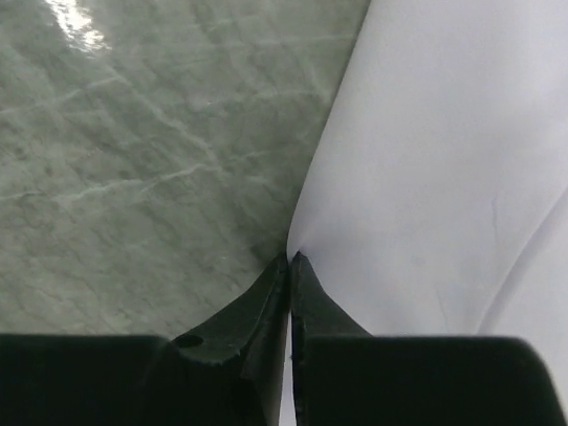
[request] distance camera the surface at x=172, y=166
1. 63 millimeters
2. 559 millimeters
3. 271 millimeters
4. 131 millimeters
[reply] 4
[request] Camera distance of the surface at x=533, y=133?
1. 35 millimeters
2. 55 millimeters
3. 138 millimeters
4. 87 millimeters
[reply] 3
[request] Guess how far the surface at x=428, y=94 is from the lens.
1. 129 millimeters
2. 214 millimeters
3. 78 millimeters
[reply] 1
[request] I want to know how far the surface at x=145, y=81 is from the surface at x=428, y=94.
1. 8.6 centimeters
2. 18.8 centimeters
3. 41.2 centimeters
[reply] 1
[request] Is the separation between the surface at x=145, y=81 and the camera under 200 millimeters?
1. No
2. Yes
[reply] 2
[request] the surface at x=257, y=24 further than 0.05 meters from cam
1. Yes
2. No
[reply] 1
